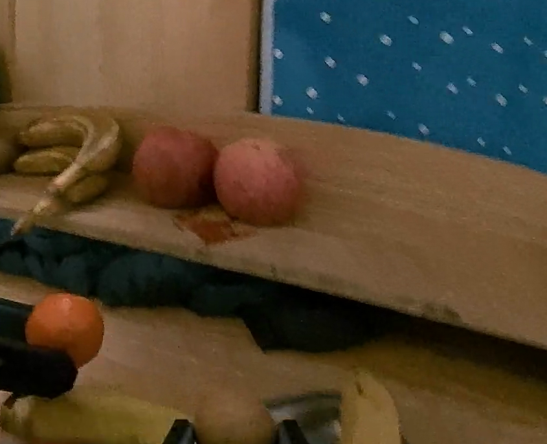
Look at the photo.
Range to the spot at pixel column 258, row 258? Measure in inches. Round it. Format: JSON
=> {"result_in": 12}
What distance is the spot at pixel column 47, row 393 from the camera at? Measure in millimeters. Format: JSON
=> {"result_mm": 136}
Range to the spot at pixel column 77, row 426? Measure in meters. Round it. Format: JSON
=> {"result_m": 0.17}
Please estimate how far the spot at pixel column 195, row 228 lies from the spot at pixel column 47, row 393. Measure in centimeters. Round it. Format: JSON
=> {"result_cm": 20}
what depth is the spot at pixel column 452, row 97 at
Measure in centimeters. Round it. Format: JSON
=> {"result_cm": 34}
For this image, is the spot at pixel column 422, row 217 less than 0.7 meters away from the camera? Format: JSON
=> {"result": true}
